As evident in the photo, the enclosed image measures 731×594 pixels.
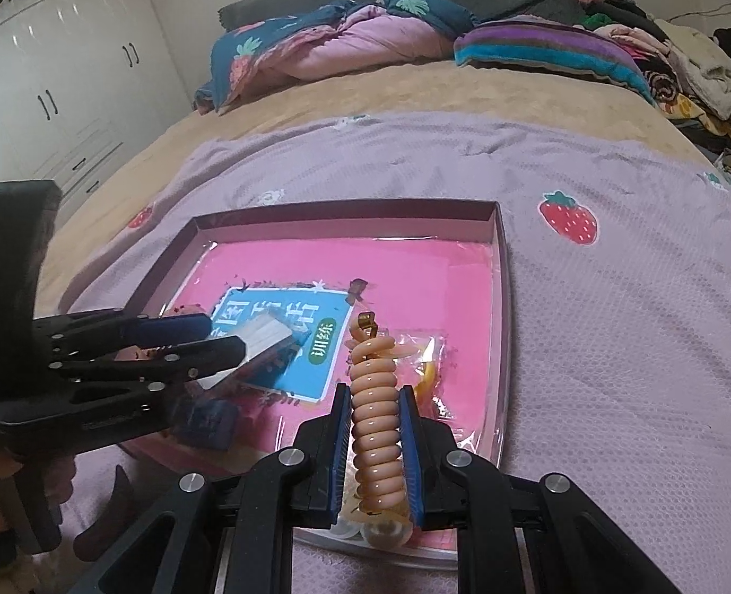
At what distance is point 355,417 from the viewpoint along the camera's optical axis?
0.371 feet

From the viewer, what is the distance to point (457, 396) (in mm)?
171

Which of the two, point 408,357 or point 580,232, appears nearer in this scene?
point 408,357

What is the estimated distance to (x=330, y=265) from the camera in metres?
0.26

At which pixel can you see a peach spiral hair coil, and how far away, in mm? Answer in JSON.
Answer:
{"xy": [374, 391], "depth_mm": 116}

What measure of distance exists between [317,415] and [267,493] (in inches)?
4.95

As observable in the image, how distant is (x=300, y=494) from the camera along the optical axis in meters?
0.07

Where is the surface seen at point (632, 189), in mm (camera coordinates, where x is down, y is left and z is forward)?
(-124, -289, 253)

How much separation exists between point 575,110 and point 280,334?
0.64 m

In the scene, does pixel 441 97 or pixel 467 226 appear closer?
pixel 467 226

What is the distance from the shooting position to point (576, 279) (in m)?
0.20

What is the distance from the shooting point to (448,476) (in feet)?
0.23

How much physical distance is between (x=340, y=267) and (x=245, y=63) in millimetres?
1099

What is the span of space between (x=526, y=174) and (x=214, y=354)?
1.068ft

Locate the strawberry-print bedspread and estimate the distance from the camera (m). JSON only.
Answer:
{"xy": [642, 338], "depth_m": 0.154}

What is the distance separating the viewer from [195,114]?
128.5 centimetres

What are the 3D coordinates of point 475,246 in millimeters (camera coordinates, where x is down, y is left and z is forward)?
(-40, -86, 243)

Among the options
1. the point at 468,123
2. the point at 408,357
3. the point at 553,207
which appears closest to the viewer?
the point at 408,357

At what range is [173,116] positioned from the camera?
2.04m
